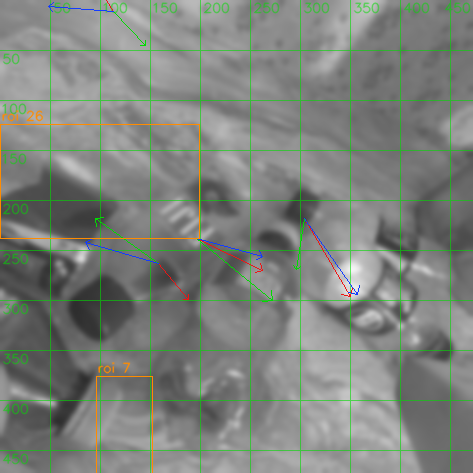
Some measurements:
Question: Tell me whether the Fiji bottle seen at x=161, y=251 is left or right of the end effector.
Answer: left

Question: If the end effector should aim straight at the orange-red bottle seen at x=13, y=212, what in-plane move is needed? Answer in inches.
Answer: 3.7 left, then 0.0 up

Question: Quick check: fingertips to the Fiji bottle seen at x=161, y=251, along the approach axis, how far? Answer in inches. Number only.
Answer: 4.9

